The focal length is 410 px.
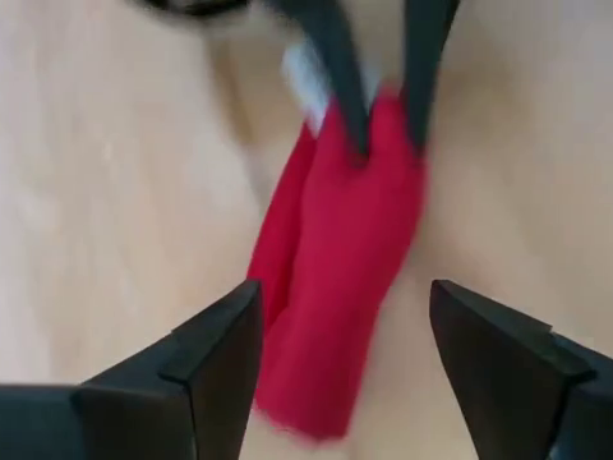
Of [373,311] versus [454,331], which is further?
[373,311]

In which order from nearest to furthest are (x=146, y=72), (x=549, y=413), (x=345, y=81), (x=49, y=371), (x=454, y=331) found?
(x=549, y=413)
(x=454, y=331)
(x=345, y=81)
(x=49, y=371)
(x=146, y=72)

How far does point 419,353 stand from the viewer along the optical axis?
170 mm

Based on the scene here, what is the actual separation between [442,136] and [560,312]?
94mm

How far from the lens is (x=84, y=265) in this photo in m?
0.203

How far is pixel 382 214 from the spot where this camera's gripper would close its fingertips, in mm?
50

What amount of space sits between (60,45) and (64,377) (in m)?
0.193

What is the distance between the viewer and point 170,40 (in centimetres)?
24.2

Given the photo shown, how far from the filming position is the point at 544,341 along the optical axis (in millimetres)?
70

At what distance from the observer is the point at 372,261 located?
0.493 feet

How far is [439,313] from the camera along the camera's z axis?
0.103m

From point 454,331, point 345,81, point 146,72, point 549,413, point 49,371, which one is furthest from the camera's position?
point 146,72

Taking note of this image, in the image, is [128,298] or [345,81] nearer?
[345,81]

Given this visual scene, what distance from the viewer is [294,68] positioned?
0.182 meters

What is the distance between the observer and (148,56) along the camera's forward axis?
0.240 metres

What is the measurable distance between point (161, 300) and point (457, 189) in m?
0.147

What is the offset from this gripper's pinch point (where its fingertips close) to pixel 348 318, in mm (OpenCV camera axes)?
(4, 12, 42)

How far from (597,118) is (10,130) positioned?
1.011 ft

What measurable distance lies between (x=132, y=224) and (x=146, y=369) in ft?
0.526

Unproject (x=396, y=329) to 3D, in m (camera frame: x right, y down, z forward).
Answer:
(0.038, 0.042, 0.175)

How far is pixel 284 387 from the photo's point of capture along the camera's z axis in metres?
0.151

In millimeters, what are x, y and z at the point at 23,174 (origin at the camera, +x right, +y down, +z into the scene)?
(-153, -30, 224)

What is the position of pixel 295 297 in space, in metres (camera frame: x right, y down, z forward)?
(-0.004, 0.026, 0.158)

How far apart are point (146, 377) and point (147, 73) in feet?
0.717

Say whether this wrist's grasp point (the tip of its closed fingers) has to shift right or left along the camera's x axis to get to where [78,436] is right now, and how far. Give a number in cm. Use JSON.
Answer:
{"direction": "left", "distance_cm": 3.2}

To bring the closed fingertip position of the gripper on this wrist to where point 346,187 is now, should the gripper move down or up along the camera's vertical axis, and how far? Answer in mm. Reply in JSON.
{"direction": "up", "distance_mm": 36}

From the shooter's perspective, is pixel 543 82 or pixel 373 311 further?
pixel 543 82
